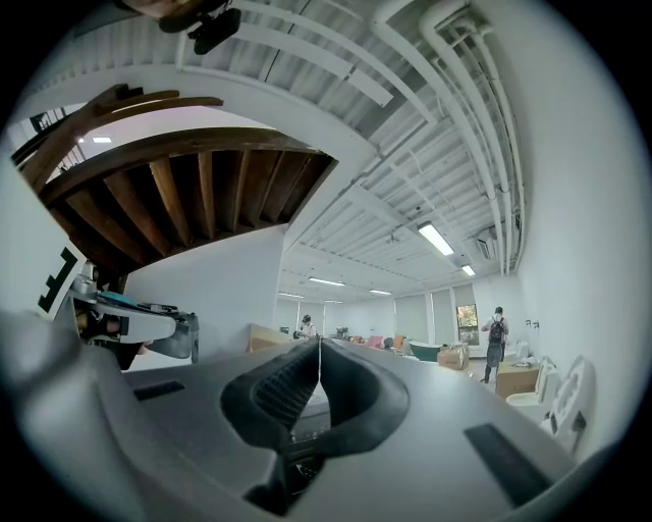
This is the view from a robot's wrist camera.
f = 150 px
Need the closer of the spot at (290, 161) and the spot at (458, 279) to the camera. Answer in a sentence.
Of the spot at (290, 161) and the spot at (458, 279), the lower depth value goes to the spot at (290, 161).
Need the closer of the spot at (424, 327) and the spot at (261, 285) to the camera. Answer in a sentence.
Of the spot at (424, 327) and the spot at (261, 285), the lower depth value goes to the spot at (261, 285).
Need the closer of the spot at (279, 139) and the spot at (411, 200) to the camera. Answer in a sentence.
Of the spot at (279, 139) and the spot at (411, 200), the lower depth value goes to the spot at (279, 139).
Let me check the distance from the spot at (261, 285) to the spot at (279, 139). Answer in a sentence.
The estimated distance from the spot at (279, 139) to the spot at (261, 285) is 155 cm.
how far away is the spot at (290, 161) from the spot at (348, 240)
Answer in a sentence.
The direct distance between the spot at (348, 240) and the spot at (290, 161) works out to 182 cm.
